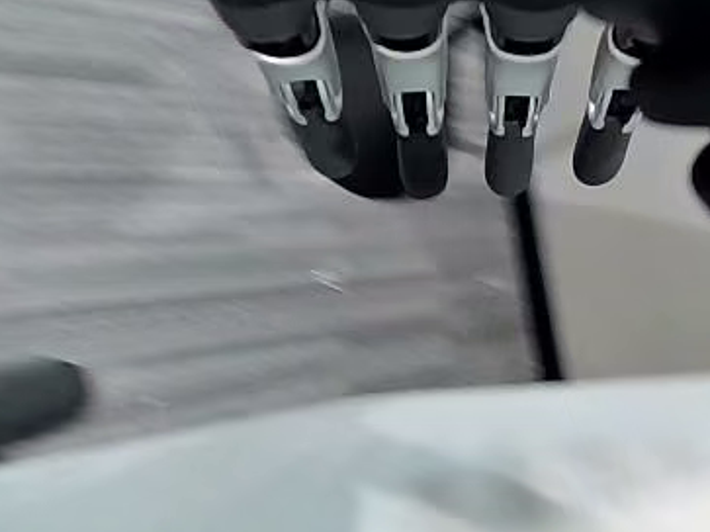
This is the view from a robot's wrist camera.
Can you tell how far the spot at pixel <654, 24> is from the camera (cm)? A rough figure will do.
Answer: 6
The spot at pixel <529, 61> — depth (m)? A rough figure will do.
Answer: 0.14
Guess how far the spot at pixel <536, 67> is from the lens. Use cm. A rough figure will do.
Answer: 14
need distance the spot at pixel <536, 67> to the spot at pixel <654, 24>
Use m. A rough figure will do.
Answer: 0.08
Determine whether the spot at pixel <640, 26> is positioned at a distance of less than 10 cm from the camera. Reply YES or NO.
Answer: YES
